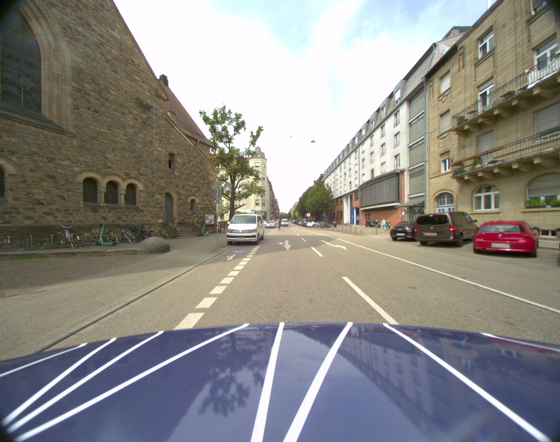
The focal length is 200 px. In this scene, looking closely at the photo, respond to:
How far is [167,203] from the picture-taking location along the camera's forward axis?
55.4 ft

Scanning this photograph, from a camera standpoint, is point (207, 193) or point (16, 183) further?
point (207, 193)

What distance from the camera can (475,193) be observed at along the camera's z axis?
1495cm

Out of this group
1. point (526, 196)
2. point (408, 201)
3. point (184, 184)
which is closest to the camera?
point (526, 196)

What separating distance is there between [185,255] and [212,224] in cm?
1146

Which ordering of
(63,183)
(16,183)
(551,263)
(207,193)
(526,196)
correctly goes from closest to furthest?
(551,263) → (16,183) → (63,183) → (526,196) → (207,193)

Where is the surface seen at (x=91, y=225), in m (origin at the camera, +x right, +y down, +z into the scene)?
(-10.49, 0.26, 11.37)

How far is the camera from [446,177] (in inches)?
703

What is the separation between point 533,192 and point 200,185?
78.1ft

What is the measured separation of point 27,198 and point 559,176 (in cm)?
2612

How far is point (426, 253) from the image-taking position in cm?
995

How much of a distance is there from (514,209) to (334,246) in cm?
1127

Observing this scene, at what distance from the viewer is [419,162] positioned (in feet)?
72.5

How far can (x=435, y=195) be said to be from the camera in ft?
62.6

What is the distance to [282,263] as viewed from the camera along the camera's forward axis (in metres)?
7.63

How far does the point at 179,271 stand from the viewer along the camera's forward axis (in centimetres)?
672

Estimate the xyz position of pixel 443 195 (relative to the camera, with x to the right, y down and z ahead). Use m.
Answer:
(15.37, -2.42, 18.63)

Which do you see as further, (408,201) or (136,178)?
(408,201)

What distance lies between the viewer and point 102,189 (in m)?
11.9

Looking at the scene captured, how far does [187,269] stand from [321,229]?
93.0 feet

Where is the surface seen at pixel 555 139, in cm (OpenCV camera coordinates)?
(1422, -419, 1022)

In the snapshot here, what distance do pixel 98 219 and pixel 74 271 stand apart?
664 cm

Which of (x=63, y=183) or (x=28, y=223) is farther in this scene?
(x=63, y=183)
